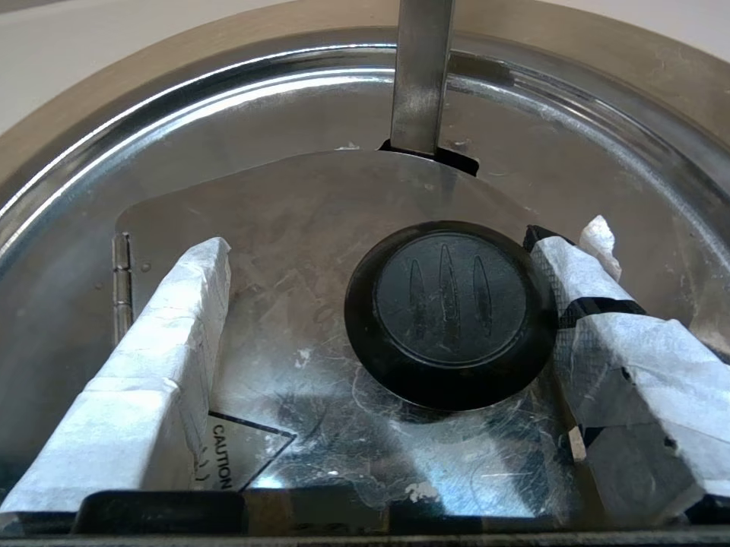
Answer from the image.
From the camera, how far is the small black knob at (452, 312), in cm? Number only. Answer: 10.0
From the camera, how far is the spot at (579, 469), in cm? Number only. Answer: 10.1
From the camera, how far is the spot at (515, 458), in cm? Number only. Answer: 10.3
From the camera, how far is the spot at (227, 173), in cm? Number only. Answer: 15.4
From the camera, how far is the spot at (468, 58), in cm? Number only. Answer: 16.3
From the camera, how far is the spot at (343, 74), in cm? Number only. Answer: 17.4
